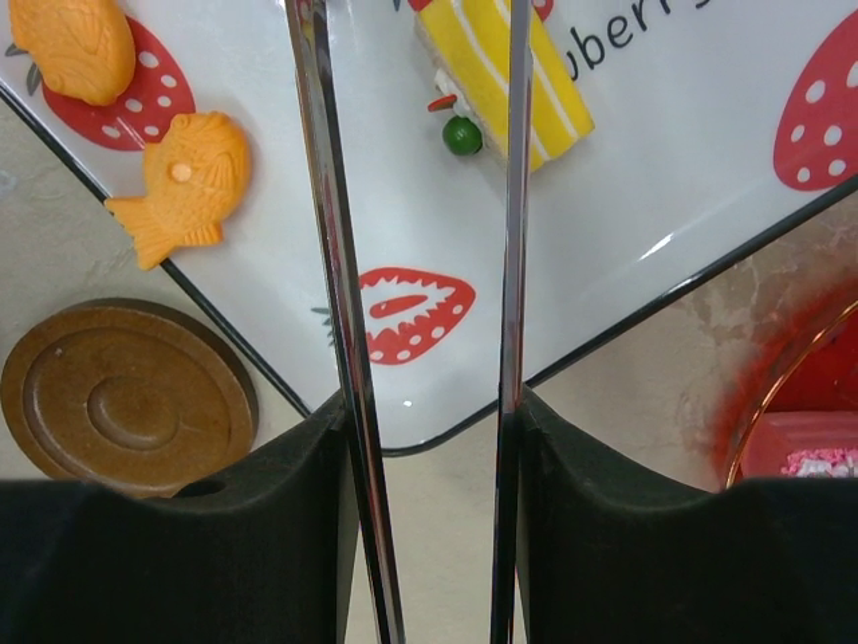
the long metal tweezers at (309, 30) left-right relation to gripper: Left.
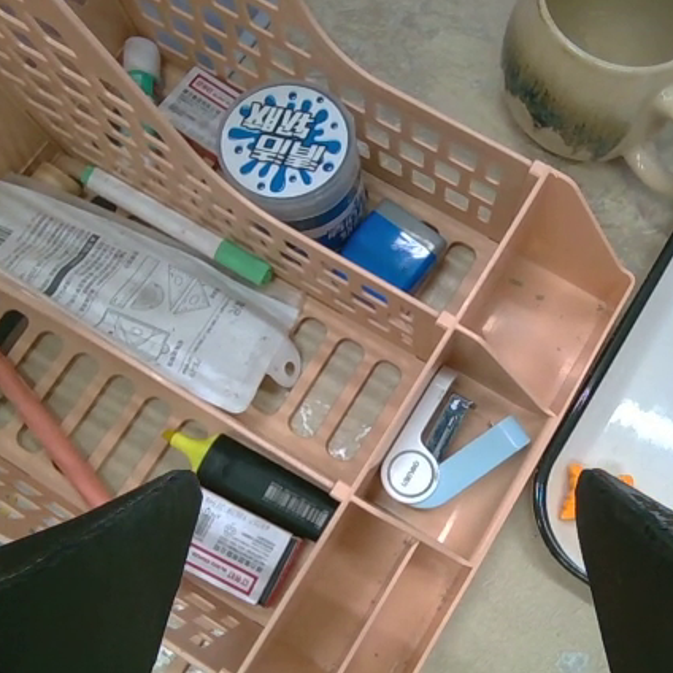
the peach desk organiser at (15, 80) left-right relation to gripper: Left.
